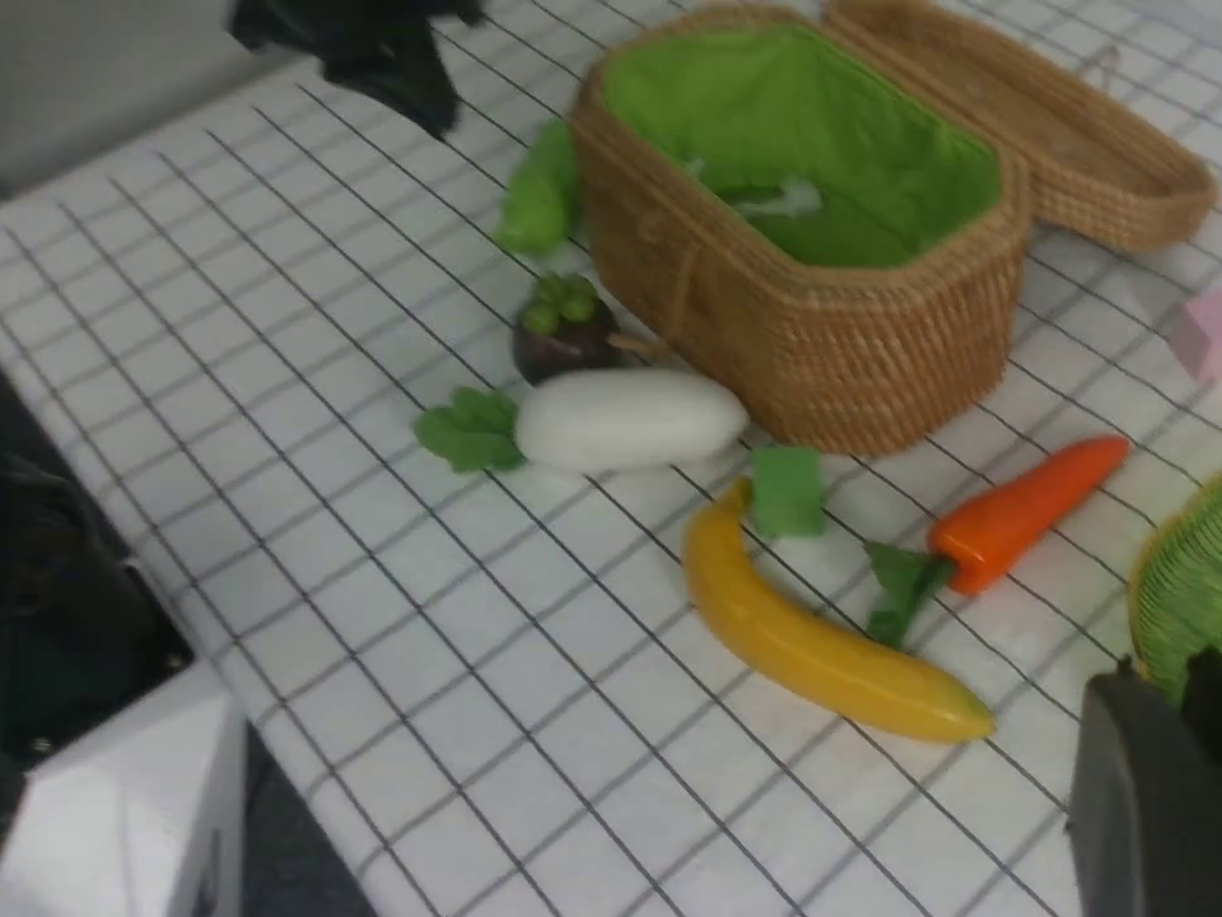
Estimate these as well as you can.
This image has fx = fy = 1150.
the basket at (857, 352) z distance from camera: 0.59 metres
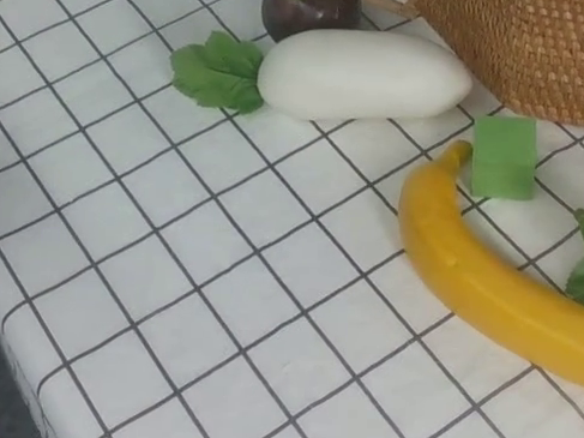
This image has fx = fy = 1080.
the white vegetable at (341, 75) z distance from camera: 0.64 metres
